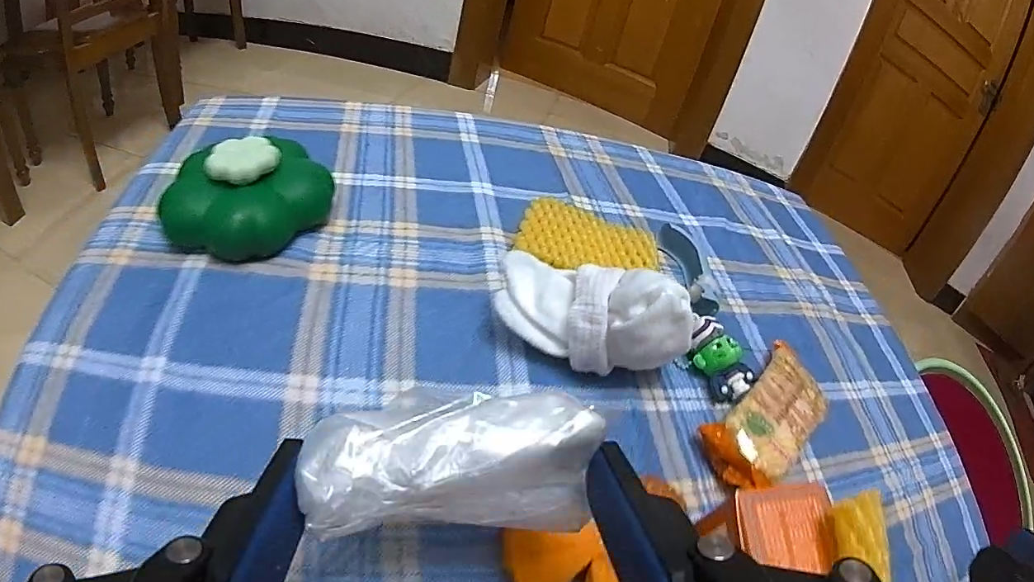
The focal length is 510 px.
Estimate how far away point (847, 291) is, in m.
0.323
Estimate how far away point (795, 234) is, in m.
0.366
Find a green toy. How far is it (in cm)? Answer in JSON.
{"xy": [235, 224], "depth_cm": 22.1}
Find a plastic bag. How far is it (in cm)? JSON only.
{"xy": [501, 462], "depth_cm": 10.8}
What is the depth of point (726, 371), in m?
0.222
